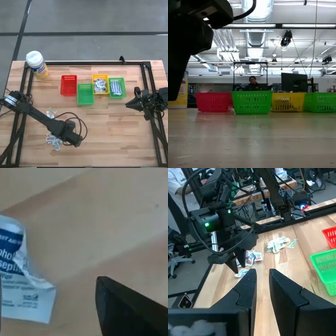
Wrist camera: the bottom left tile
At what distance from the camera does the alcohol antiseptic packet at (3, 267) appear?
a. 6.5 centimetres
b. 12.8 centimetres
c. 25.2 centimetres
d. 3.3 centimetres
b
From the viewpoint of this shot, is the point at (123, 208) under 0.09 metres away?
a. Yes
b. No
b
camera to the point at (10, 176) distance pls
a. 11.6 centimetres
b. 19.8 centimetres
a
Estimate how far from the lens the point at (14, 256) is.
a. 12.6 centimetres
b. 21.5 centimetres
a
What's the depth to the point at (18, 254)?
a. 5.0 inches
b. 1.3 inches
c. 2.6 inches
a
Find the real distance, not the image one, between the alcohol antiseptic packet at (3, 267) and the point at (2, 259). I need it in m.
0.004 metres.
